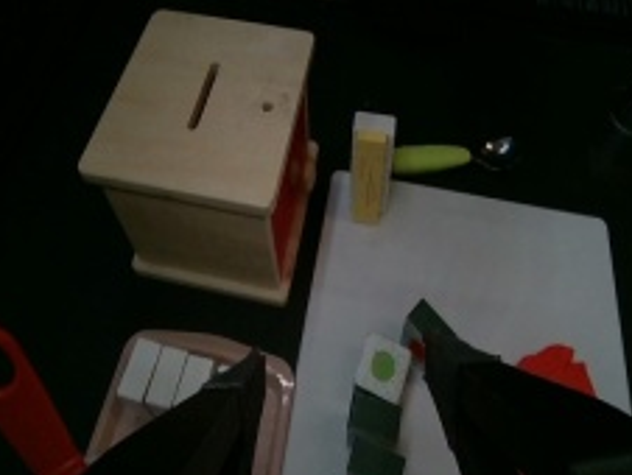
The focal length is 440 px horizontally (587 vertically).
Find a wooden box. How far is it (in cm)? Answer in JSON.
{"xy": [202, 149], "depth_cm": 31.2}
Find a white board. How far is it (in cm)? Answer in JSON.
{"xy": [513, 280], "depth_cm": 38.2}
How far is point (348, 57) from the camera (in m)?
0.495
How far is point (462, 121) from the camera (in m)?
0.456
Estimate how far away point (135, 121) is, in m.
0.323
